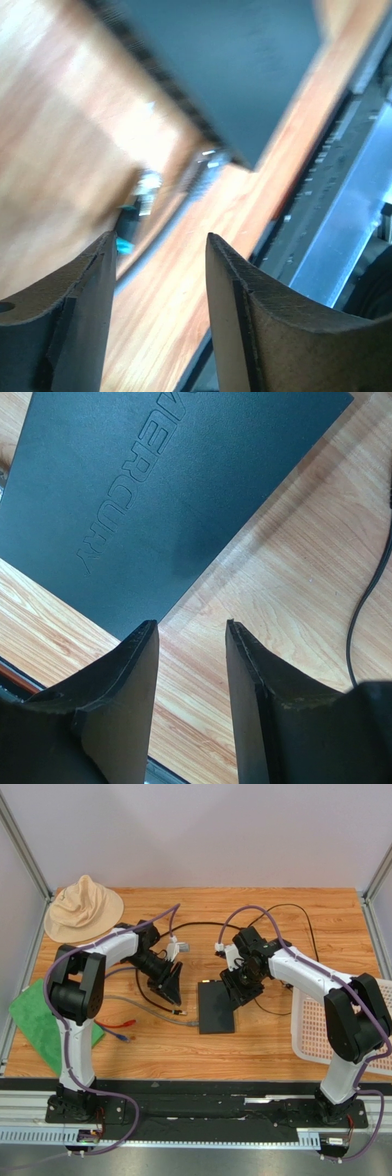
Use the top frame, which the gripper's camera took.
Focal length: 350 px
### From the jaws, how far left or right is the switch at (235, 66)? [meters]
Right by 0.036 meters.

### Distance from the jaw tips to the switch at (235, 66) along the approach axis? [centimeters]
Approximately 7.9 centimeters.

